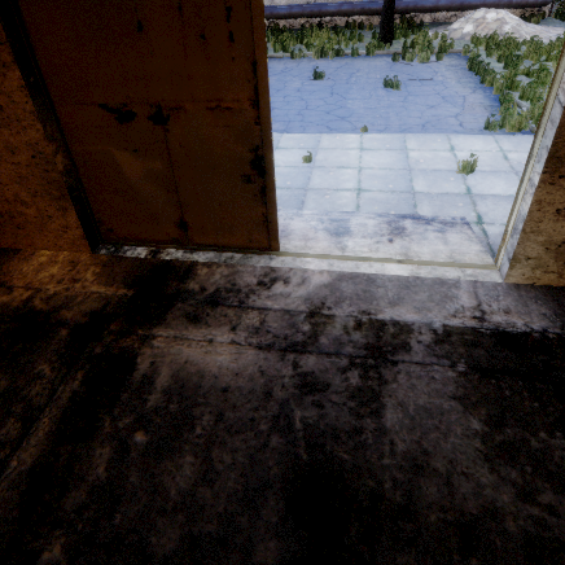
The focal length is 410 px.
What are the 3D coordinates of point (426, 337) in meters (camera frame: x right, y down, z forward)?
(1.54, 0.57, 4.52)

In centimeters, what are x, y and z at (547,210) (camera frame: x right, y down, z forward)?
(281, -78, 444)

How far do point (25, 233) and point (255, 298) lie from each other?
3693 millimetres

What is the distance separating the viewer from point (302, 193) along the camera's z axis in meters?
7.92

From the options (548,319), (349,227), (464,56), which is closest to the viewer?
(548,319)

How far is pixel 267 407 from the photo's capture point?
13.0ft

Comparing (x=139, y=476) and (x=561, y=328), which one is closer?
(x=139, y=476)

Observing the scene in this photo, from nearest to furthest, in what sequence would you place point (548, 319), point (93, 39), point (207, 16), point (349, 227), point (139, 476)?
1. point (139, 476)
2. point (207, 16)
3. point (93, 39)
4. point (548, 319)
5. point (349, 227)

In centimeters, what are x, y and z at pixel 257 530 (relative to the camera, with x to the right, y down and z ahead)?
(-19, 182, 320)

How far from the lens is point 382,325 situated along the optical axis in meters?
4.68

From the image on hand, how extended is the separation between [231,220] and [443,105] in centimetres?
883

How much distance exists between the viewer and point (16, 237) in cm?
607

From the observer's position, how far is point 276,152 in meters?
9.52

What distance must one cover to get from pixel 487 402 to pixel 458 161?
6.25 m

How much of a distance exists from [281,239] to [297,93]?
8.72 metres

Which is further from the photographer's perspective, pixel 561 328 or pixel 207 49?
pixel 561 328

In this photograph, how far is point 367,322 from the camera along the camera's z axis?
4.73 metres

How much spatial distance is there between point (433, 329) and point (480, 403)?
92 centimetres

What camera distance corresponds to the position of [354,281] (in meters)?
5.26

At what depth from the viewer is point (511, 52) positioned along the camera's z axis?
49.2 ft

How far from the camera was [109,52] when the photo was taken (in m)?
4.38

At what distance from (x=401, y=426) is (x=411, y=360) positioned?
0.76 m

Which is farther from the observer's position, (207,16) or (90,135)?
(90,135)
